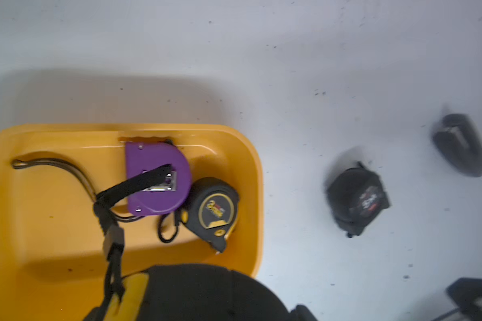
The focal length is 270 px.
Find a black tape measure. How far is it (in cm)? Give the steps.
Location: (358, 200)
Opposite edges: (334, 218), (379, 176)
Size in the image = √((379 - 334)² + (218 - 176)²) = 62 px
Real size ≈ 7.5 cm
Distance = focal length × real size / size in the image = 270 × 7.5 / 62 = 32.7 cm
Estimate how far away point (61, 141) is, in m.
0.258
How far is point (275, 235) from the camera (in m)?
0.350
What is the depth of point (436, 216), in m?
0.439
